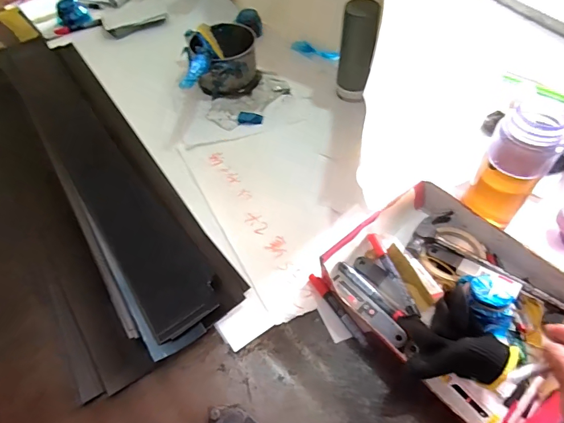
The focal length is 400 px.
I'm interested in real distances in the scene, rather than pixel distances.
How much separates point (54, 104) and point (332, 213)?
0.611 m

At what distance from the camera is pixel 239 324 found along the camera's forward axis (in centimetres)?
56.1

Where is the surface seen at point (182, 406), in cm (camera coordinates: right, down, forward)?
(-12.5, 24.4, 50.1)

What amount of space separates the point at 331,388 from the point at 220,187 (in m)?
0.370

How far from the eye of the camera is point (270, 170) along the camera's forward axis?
0.733 metres

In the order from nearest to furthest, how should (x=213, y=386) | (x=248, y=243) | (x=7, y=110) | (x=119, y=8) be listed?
(x=213, y=386) < (x=248, y=243) < (x=7, y=110) < (x=119, y=8)

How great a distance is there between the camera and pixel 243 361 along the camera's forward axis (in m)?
0.533

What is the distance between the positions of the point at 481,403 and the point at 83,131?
76.8 cm

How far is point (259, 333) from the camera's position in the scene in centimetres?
55.3

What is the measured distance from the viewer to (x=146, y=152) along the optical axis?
744 mm

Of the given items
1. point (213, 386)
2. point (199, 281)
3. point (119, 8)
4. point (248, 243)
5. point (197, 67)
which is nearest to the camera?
point (213, 386)

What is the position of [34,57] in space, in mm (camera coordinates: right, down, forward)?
(-602, -375, 976)

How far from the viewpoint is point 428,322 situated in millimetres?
540

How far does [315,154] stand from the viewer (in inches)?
29.52

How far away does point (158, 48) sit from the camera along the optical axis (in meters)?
0.985

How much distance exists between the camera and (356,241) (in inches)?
23.69

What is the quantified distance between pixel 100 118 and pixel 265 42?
1.380 feet

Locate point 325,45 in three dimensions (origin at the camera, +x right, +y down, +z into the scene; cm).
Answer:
(10.8, -41.9, 101.1)

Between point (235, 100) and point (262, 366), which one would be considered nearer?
point (262, 366)

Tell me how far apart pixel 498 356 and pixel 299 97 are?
0.598 meters

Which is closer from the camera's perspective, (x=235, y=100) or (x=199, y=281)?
(x=199, y=281)

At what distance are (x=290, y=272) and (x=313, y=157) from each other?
0.798 feet

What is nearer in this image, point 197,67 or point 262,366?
point 262,366
